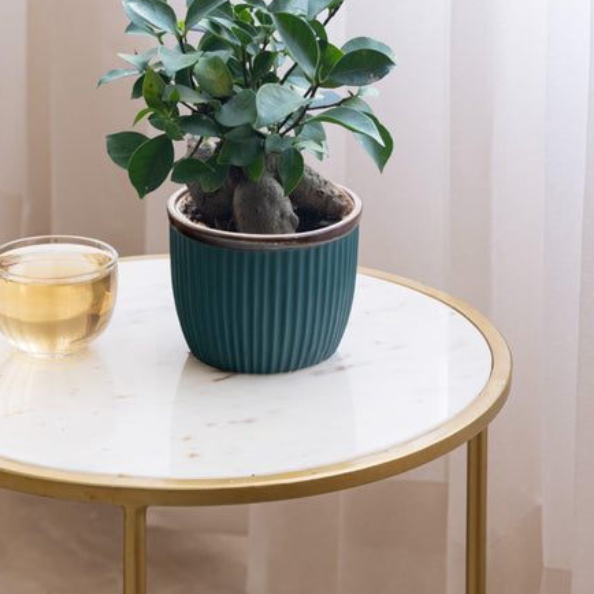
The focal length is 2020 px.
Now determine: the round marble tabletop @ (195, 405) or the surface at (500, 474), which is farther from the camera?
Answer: the surface at (500, 474)
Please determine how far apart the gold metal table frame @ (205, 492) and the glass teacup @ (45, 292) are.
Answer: approximately 0.21 meters
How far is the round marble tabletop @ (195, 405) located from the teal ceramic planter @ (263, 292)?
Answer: approximately 0.09 meters
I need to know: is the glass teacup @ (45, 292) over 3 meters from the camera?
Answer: nope
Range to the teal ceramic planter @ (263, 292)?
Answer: approximately 1.38 meters
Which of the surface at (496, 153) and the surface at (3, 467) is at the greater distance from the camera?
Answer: the surface at (496, 153)
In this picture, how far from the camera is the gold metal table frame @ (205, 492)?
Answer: approximately 1.26 meters
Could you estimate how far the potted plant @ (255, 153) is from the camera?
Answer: approximately 1.37 meters
